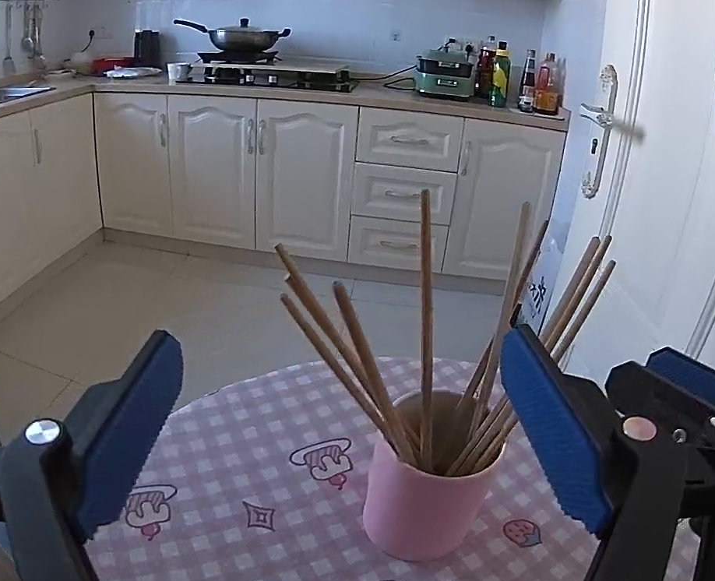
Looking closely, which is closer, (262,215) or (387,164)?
(387,164)

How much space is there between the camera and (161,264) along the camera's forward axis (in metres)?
1.999

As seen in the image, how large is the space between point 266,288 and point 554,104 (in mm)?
1378

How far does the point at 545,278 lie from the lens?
52.68 inches

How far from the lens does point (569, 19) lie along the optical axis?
61.81 inches

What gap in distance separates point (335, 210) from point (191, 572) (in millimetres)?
1725

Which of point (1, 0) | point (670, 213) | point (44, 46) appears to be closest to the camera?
point (670, 213)

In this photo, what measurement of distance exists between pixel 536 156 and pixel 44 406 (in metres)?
1.907

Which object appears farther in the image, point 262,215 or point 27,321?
point 262,215

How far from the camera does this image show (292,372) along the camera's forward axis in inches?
18.84

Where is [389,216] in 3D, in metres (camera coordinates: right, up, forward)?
(0.127, 0.293, 1.908)

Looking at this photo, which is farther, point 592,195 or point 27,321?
point 27,321

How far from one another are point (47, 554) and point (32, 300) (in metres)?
2.000

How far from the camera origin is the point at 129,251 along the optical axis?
206.2 centimetres

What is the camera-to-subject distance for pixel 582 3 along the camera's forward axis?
4.722 ft

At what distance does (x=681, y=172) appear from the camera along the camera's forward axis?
55.6 centimetres

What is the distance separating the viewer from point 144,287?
5.975ft

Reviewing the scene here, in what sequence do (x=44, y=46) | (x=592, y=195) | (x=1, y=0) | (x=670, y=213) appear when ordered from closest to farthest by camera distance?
(x=670, y=213)
(x=592, y=195)
(x=1, y=0)
(x=44, y=46)

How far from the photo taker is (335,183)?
1862mm

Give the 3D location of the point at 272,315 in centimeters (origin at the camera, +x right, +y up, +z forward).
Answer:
(-31.0, -9.7, 177.0)

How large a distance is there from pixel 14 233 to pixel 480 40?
2.168 metres

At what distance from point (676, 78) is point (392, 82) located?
166.4 cm

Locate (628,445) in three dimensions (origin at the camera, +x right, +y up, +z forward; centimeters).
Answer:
(5.0, -3.1, 7.7)
